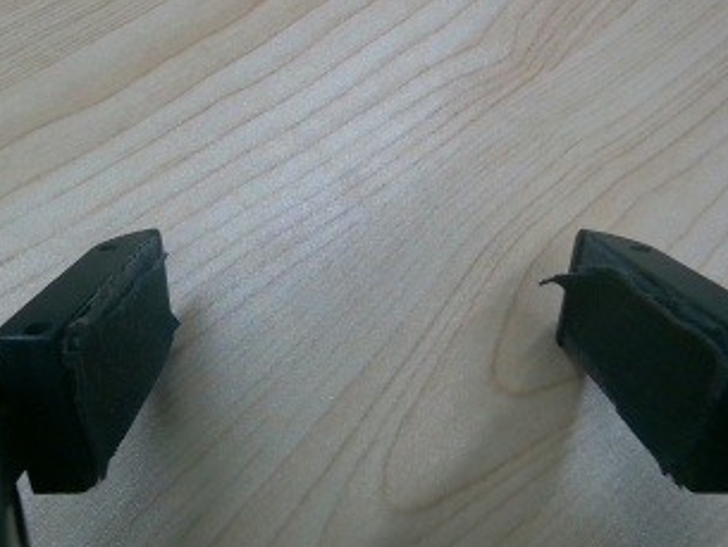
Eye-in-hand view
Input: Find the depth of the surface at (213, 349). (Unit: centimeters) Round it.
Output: 10 centimeters
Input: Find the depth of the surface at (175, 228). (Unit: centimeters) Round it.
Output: 11 centimeters
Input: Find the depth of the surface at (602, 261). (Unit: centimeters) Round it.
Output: 9 centimeters
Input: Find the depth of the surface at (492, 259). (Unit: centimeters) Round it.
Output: 11 centimeters
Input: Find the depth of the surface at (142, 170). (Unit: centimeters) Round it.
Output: 11 centimeters
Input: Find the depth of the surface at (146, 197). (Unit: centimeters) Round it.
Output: 11 centimeters
